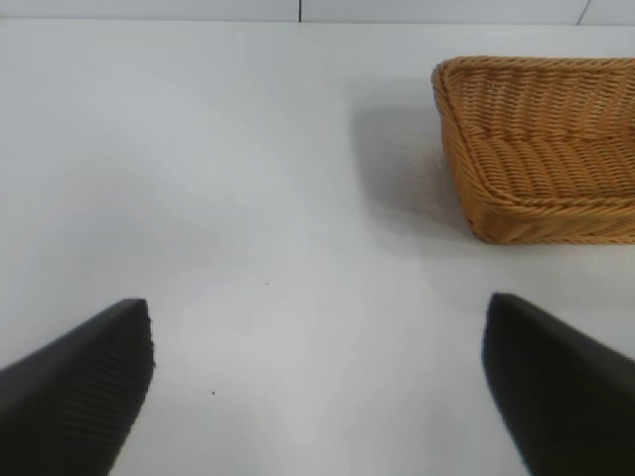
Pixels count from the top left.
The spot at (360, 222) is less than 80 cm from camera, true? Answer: Yes
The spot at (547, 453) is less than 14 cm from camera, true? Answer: Yes
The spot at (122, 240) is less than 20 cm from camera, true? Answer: No
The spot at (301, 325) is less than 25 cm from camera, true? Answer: No
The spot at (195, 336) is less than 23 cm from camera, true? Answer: No
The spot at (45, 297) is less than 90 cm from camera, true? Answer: Yes
